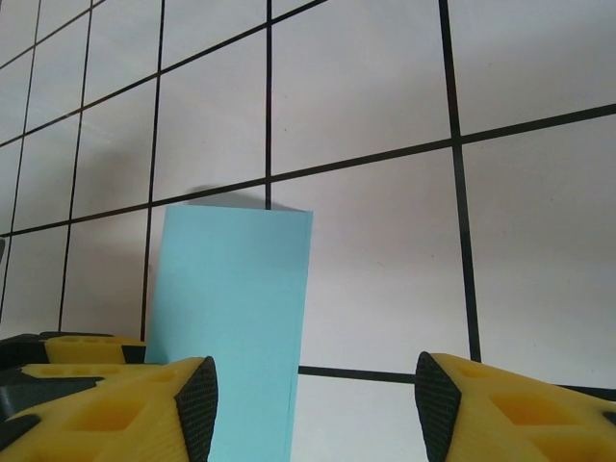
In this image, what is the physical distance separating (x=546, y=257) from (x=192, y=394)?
0.132 m

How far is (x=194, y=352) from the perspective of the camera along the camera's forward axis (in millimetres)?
208

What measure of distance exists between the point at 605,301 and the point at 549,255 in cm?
2.3

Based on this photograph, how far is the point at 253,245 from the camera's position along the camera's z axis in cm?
20.6

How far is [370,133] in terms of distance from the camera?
0.185m

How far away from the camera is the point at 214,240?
0.215 m

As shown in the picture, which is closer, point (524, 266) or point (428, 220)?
point (524, 266)

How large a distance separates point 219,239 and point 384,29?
140mm

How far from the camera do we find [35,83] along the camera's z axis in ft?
1.250

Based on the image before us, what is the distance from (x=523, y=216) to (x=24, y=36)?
0.516m

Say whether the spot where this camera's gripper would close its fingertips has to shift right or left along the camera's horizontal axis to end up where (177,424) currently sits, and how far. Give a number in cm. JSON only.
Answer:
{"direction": "left", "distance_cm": 2.6}

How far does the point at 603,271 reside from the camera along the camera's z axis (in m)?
0.132

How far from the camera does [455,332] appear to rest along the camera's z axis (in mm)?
153

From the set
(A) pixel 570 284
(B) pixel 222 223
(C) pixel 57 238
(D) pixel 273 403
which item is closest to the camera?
(A) pixel 570 284

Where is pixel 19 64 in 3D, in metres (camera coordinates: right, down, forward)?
(-0.311, -0.185, 0.406)

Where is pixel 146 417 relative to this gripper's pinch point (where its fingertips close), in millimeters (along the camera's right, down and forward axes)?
(-29, -4, -29)

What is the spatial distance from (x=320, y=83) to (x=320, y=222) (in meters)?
0.077

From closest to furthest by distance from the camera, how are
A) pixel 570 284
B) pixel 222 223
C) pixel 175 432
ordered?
pixel 175 432
pixel 570 284
pixel 222 223

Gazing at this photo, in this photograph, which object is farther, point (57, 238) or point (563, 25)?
point (57, 238)

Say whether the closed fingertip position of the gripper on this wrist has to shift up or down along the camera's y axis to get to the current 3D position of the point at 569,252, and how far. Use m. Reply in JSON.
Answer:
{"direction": "up", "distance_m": 0.028}

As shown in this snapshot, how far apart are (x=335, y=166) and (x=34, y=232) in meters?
0.298

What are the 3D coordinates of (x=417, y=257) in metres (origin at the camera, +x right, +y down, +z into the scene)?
(0.048, 0.010, 0.165)

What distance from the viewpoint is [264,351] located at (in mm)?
195

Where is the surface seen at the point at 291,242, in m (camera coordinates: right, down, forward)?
(-0.009, 0.004, 0.198)

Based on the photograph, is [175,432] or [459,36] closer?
[175,432]

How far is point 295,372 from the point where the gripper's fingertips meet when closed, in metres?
0.099

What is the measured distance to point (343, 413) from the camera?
0.563 feet
